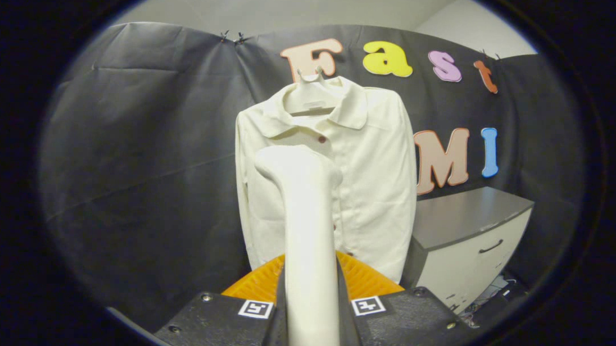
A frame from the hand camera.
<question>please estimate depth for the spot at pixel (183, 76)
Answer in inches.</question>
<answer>17</answer>
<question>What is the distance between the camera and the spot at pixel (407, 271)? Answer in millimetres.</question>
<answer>374</answer>
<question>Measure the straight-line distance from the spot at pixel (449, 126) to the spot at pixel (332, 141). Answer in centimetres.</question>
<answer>67</answer>
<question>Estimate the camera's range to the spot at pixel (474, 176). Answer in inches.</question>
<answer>26</answer>
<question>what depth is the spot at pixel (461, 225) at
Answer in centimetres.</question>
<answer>34</answer>
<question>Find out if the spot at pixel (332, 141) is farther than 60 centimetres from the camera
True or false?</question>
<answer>false</answer>
